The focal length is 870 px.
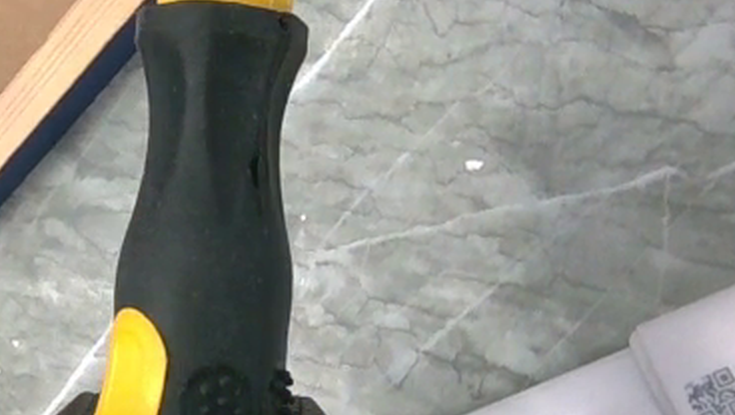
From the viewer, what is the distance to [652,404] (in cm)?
20.0

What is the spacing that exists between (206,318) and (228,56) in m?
0.03

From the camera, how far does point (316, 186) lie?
0.24 m

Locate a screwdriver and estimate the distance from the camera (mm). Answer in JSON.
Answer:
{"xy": [194, 230], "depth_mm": 104}

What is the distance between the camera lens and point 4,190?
0.26m

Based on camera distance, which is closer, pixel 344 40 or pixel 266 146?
pixel 266 146

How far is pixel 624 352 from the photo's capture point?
0.696 feet

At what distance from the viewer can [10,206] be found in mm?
267

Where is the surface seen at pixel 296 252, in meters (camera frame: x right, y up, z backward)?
(-0.021, -0.013, -0.246)

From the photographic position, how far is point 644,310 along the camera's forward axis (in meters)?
0.23

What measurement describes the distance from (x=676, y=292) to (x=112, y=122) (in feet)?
0.53

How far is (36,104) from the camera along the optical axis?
9.50 inches

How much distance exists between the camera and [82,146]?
25.9 centimetres

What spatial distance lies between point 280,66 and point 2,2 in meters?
0.17

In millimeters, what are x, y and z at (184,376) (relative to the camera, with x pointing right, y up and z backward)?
(-22, -20, -101)

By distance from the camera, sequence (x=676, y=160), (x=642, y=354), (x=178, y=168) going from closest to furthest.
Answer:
(x=178, y=168), (x=642, y=354), (x=676, y=160)

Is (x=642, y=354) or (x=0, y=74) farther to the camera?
(x=0, y=74)

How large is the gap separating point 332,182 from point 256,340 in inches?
5.47
